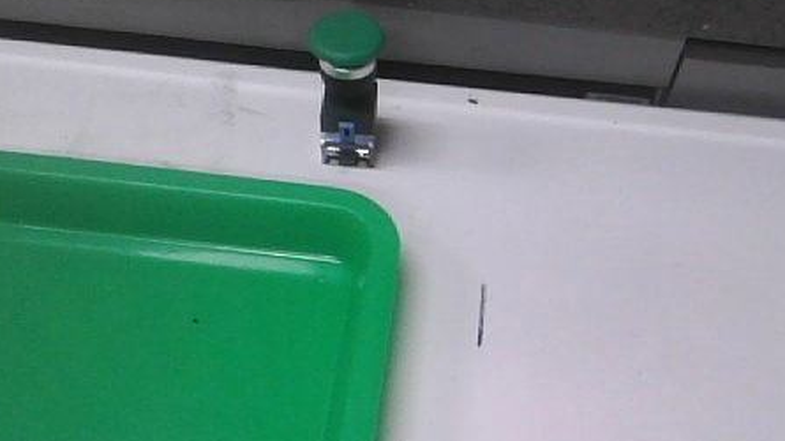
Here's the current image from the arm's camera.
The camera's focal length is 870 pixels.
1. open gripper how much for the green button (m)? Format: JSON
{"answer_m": 0.037}
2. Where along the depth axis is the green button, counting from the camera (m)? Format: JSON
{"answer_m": 0.433}
